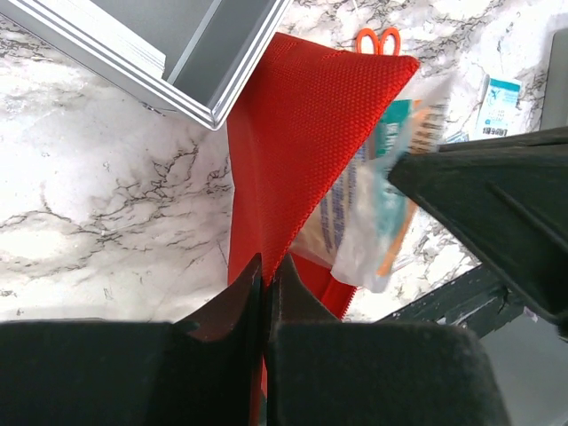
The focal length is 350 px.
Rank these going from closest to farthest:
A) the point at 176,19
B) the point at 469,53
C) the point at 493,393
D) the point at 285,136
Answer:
the point at 493,393
the point at 285,136
the point at 176,19
the point at 469,53

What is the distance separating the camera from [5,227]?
0.643ft

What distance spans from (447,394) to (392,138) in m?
0.121

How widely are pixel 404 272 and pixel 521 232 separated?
25.2cm

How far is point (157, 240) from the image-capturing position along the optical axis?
0.238 m

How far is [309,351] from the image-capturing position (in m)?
0.031

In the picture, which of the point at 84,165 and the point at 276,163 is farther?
the point at 84,165

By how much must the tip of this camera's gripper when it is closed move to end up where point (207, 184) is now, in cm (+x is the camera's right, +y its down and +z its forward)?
(-4.9, -4.2, 9.3)

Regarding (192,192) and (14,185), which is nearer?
(14,185)

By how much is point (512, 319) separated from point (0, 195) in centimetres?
61.1

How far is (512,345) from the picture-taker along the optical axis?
21.11 inches

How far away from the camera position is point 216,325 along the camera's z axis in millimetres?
75

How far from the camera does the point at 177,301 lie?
10.16 inches

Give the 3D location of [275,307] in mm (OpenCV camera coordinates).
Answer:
(-3, 22, 87)

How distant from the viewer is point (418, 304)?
0.397 m

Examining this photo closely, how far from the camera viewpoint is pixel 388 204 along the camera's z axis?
5.78 inches

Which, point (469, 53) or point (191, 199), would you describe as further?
point (469, 53)

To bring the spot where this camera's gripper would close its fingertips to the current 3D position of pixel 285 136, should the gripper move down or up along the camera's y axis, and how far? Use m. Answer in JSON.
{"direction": "up", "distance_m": 0.047}

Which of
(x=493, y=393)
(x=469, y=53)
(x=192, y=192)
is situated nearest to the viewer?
(x=493, y=393)

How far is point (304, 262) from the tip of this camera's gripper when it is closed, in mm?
27

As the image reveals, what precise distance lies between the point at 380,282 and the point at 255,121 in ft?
0.299

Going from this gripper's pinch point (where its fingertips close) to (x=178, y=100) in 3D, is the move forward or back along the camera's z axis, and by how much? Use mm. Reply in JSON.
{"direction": "back", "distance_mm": 42}

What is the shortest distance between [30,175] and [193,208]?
0.310ft

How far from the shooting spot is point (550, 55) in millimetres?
374

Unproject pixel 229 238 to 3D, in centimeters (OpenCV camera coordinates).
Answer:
(-4.4, 1.5, 26.2)

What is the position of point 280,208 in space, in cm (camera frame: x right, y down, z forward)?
(-0.2, -0.3, 11.3)
